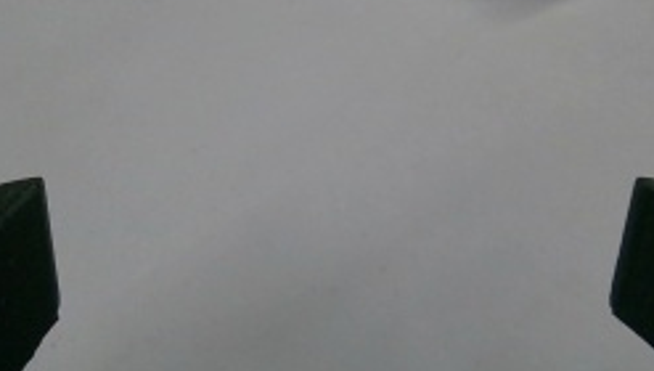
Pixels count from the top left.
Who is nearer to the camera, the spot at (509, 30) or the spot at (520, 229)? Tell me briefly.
I'd say the spot at (520, 229).

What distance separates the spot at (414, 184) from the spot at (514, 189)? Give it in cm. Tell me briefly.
The distance is about 3.4 cm.

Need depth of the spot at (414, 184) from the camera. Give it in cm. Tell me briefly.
Estimated at 20.4 cm.

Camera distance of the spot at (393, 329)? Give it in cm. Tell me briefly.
I'd estimate 17.8 cm.

